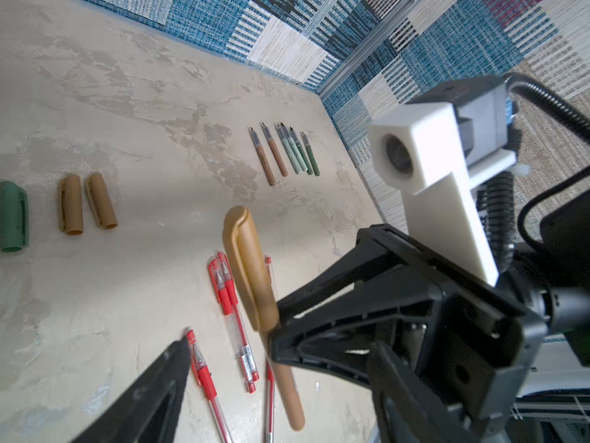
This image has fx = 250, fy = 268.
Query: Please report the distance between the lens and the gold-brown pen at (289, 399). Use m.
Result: 0.142m from the camera.
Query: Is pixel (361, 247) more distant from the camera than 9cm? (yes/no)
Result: Yes
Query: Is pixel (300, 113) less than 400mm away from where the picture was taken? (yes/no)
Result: No
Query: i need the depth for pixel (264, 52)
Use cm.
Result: 62.9cm or so.
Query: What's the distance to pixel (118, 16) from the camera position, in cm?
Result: The camera is 37.6cm from pixel (118, 16).
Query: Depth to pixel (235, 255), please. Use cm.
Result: About 10.7cm from the camera.
